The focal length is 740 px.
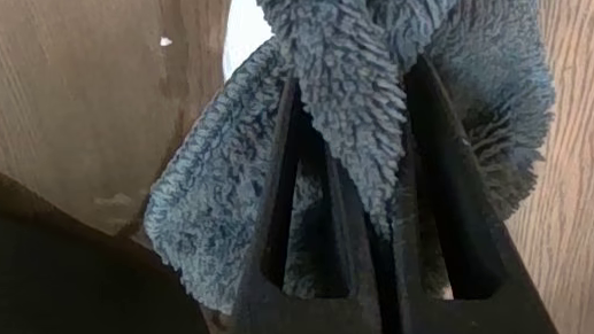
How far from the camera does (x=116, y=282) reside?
54.3 centimetres

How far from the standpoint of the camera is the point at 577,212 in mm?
572

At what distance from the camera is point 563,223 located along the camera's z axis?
57.9 centimetres

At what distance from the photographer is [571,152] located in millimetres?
540

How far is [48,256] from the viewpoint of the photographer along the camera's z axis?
0.532 metres

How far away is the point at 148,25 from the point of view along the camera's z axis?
0.485m

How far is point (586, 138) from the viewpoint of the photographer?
1.749ft

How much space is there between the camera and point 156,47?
494mm
